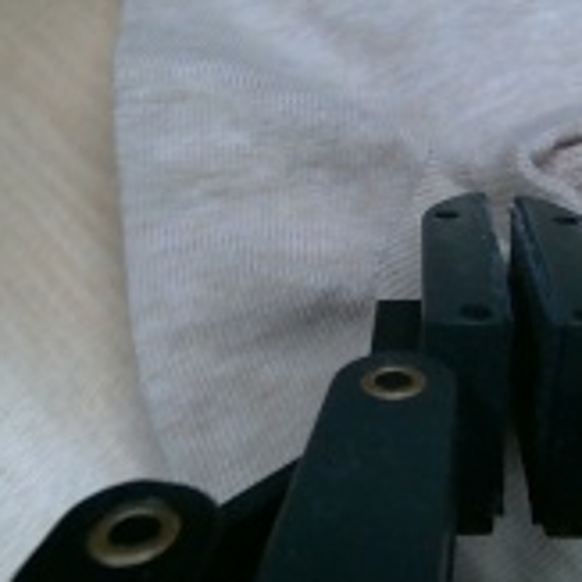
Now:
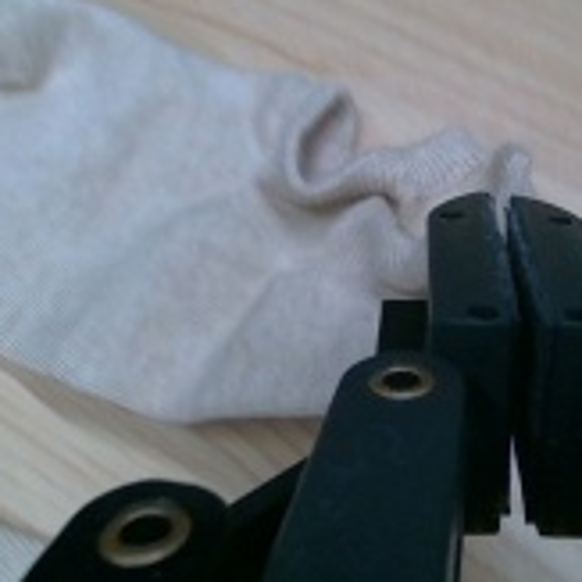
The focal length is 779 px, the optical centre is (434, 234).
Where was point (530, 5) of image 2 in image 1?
out of view
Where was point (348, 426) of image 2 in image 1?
on the gripper
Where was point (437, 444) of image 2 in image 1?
on the gripper
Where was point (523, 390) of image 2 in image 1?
on the gripper
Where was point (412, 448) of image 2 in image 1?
on the gripper
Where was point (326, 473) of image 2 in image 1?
on the gripper
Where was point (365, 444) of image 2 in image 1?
on the gripper
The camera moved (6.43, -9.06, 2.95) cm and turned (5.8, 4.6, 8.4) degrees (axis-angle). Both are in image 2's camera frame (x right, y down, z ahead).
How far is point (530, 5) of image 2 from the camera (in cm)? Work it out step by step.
In image 1: out of view, so can't triangulate
Depth: about 19.9 cm
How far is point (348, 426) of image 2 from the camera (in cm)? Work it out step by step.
In image 1: it moves with the camera, so can't triangulate
Depth: about 6.6 cm
